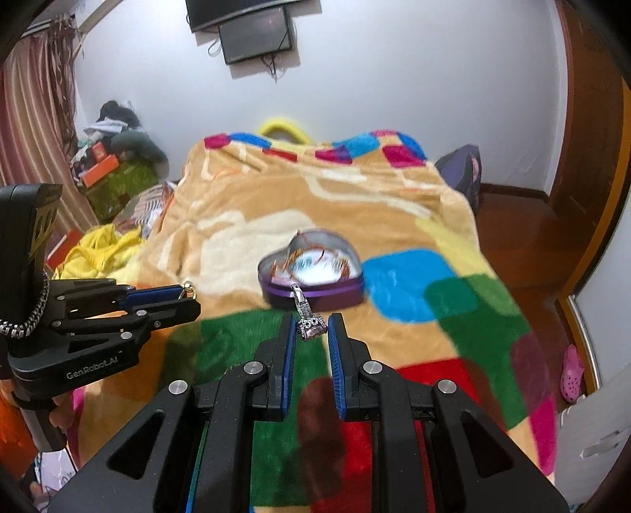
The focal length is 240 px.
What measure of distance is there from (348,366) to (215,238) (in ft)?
1.044

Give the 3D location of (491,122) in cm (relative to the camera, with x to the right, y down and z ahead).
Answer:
(116.7, -87.8, 101.7)

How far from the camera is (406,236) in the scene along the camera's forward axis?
27.8cm

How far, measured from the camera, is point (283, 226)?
1.117 feet

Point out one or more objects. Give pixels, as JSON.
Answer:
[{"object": "gold ring", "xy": [189, 287]}, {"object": "silver ring", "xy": [310, 321]}]

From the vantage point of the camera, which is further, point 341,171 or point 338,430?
point 341,171

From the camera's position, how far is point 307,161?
0.680m

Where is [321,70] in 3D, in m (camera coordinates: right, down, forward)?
(0.077, -1.053, 1.038)

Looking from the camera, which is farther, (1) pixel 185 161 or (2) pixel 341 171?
(1) pixel 185 161

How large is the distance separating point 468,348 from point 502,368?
0.042m

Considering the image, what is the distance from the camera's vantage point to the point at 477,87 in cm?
89.1

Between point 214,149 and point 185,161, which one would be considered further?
point 185,161

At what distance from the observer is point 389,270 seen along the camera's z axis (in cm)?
24.9

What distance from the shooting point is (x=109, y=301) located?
139 mm

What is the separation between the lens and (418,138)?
4.028 ft

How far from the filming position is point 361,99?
113.4 cm

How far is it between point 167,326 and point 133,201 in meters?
1.288

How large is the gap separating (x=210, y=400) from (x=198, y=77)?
1.698 metres
